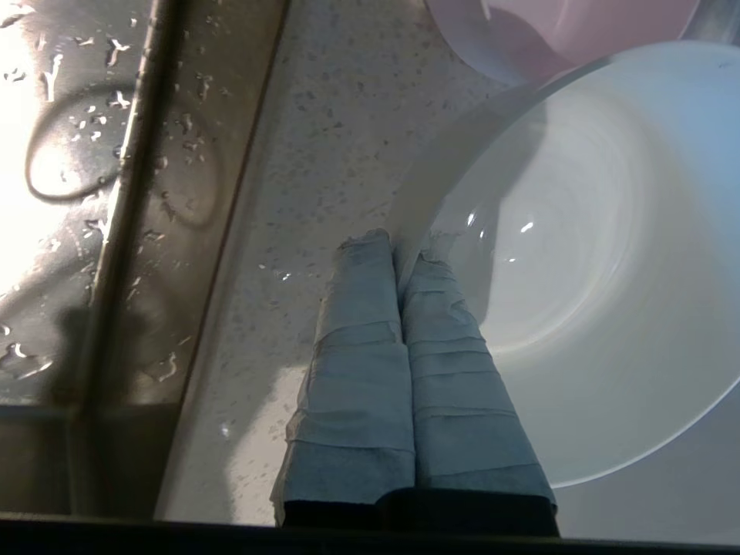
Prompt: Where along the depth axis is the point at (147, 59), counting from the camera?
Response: 339 millimeters

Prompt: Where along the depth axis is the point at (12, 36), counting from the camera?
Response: 302 millimeters

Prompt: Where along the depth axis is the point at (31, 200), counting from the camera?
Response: 329 millimeters

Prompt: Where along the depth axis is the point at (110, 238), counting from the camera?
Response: 359 millimeters

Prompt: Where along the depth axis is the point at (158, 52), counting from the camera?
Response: 338 millimeters

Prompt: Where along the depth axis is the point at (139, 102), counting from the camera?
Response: 345 millimeters

